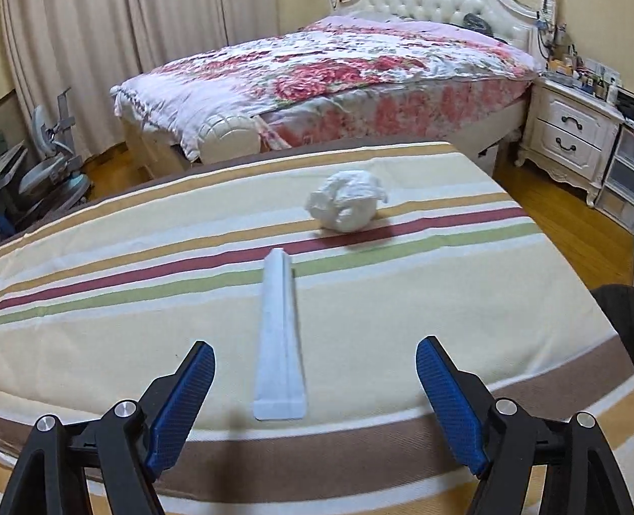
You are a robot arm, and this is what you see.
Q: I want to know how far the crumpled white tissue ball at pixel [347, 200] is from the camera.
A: 18.3 cm
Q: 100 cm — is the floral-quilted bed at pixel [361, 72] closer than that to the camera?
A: yes
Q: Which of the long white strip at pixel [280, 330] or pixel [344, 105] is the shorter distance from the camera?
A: the long white strip at pixel [280, 330]
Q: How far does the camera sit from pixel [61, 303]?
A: 18.0 cm
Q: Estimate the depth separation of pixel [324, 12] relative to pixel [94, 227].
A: 197.6 cm
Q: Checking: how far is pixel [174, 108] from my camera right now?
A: 51.2 cm
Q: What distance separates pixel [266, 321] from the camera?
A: 15.1 cm
